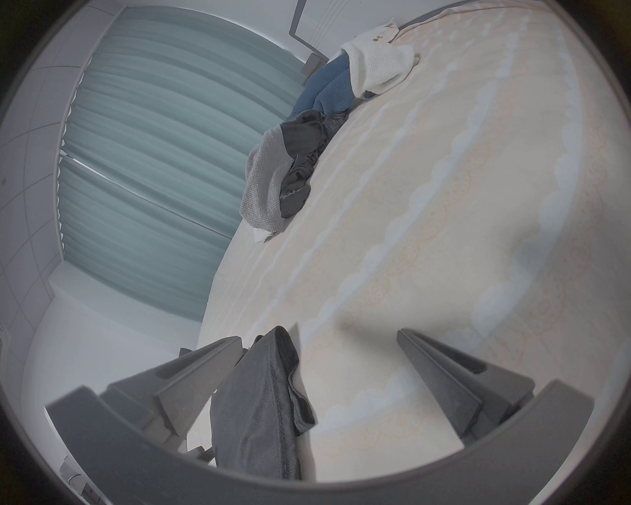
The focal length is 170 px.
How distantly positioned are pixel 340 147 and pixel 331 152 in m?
0.03

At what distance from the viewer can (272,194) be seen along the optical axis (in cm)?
27.2

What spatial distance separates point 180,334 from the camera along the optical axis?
6.161ft

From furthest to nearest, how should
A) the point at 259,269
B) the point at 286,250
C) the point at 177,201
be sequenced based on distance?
the point at 177,201
the point at 259,269
the point at 286,250

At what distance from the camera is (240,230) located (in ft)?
3.20

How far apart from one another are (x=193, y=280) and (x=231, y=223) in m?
0.94

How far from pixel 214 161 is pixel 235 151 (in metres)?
0.20

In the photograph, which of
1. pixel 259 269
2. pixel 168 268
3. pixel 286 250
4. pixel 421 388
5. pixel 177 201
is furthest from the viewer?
pixel 168 268

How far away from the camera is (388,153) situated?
0.499ft

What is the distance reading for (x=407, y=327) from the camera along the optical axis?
0.08 meters

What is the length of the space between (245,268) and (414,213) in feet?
1.40

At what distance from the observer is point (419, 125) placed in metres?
0.13

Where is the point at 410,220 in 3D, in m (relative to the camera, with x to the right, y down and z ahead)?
(0.066, -0.022, 0.108)

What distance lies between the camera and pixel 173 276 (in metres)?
1.66

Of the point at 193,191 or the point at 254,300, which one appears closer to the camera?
the point at 254,300

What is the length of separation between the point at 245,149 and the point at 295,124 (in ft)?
4.09

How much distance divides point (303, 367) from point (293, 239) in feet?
0.57

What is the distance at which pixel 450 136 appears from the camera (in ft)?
0.31

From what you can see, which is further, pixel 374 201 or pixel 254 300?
pixel 254 300

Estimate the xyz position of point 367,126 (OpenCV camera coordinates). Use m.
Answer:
(0.078, -0.188, 0.213)

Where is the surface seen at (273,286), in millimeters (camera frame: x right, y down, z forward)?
(-62, 50, 247)

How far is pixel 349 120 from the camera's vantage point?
281 mm

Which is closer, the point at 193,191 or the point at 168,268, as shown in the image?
the point at 193,191
